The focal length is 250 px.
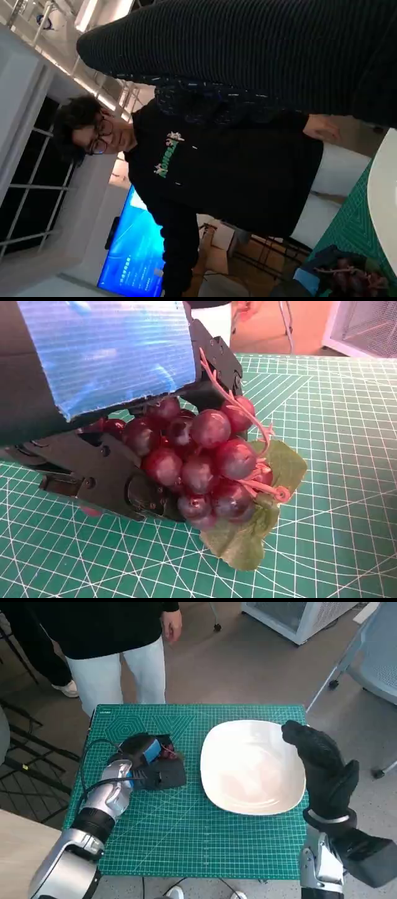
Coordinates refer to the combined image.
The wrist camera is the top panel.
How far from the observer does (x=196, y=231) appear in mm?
831

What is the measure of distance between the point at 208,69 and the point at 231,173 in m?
0.623

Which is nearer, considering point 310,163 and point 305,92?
point 305,92

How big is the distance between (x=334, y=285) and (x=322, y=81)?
0.347 m

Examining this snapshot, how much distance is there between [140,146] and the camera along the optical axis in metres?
0.782

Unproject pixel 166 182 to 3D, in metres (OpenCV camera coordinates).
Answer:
(-0.092, 0.104, 0.737)

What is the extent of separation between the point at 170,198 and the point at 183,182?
0.078 meters

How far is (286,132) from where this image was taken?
0.697 metres

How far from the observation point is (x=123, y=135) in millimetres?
743

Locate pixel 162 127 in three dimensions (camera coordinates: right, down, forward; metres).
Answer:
(-0.107, -0.061, 0.749)

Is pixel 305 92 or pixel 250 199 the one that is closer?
pixel 305 92

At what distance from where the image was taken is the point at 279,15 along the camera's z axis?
6.1 centimetres

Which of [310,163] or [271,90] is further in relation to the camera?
[310,163]

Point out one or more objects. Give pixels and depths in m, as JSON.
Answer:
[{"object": "grapes", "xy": [342, 275], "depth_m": 0.307}, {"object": "person", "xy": [235, 168], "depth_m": 0.681}]

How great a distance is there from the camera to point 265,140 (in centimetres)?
68.7

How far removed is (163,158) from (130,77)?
2.162ft

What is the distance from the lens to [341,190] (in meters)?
0.715

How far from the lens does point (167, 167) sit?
730 mm
